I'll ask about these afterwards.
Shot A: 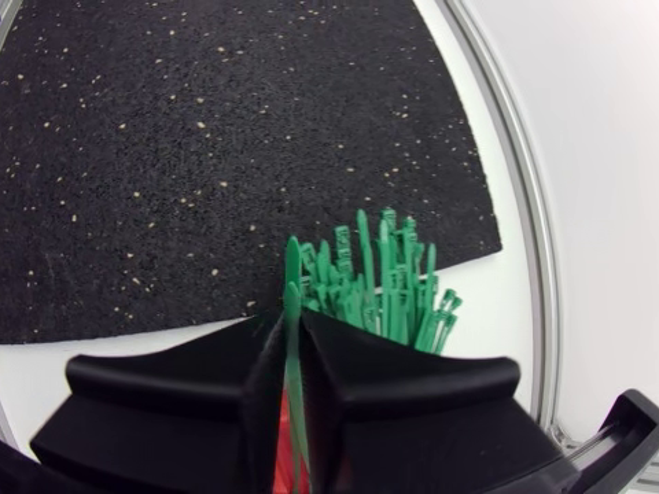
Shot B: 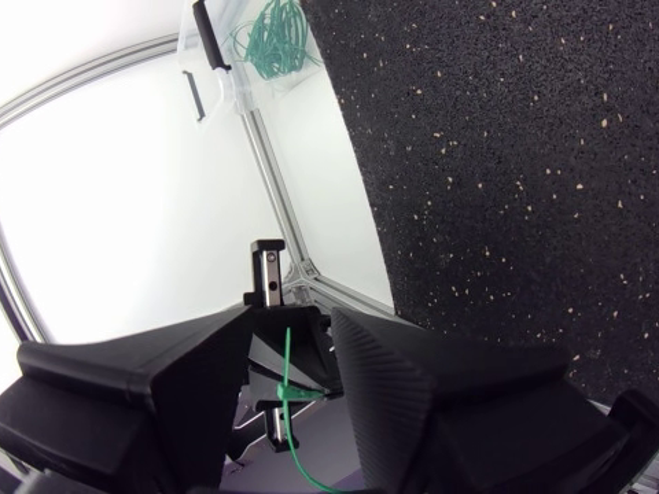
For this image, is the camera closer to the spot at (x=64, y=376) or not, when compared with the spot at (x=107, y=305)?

Yes.

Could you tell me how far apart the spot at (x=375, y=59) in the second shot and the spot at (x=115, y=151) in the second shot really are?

0.612m.

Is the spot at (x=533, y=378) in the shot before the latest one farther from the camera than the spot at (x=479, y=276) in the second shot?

Yes.

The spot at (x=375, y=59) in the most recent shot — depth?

0.321m.

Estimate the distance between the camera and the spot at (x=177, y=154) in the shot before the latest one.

0.228m.

